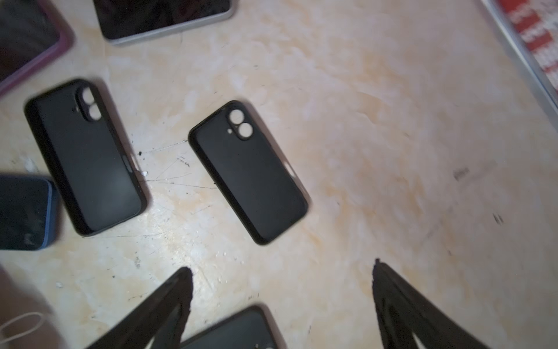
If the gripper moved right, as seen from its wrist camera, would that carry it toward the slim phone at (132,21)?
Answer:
no
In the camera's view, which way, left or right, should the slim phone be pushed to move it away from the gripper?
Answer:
left
